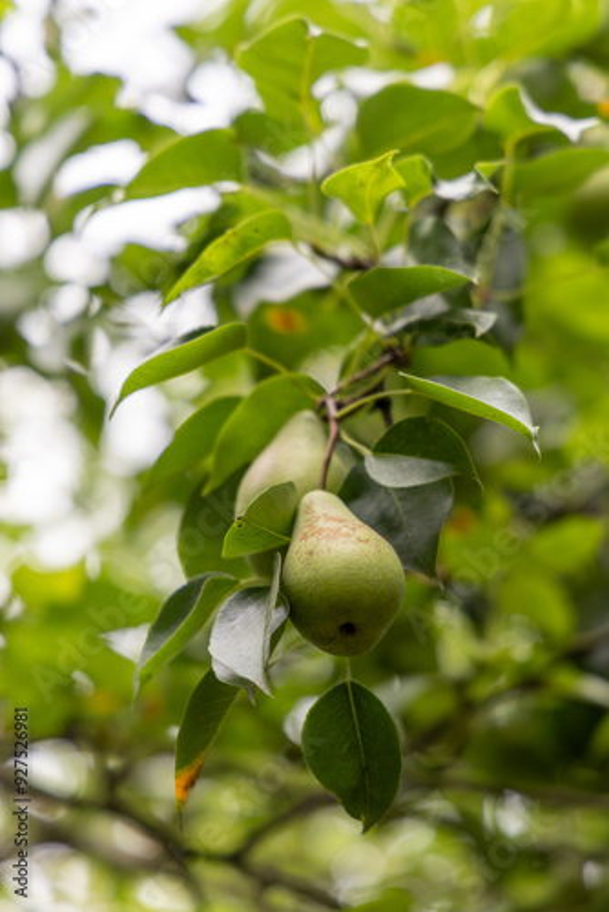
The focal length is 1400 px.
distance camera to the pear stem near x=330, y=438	729 mm
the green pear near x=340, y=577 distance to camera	638 mm
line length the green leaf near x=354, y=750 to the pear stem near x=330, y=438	159 mm
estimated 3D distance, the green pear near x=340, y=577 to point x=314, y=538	26 mm
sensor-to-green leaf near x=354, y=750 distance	699 mm
